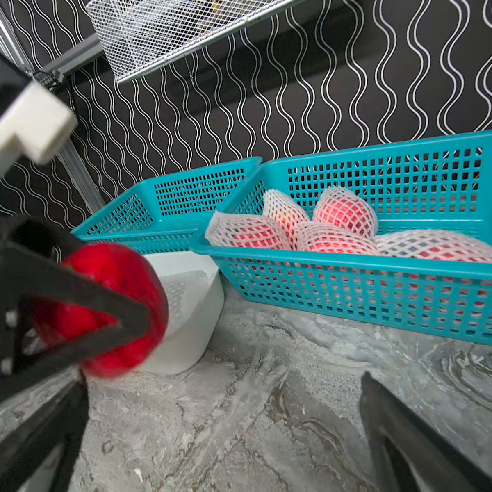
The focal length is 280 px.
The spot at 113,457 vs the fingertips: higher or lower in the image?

lower

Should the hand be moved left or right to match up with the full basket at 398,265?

right

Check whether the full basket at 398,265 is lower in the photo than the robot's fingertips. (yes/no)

no

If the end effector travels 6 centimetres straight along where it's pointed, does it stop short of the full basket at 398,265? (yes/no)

yes

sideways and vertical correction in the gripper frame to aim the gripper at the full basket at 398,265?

12.9 centimetres to the right; 2.1 centimetres down

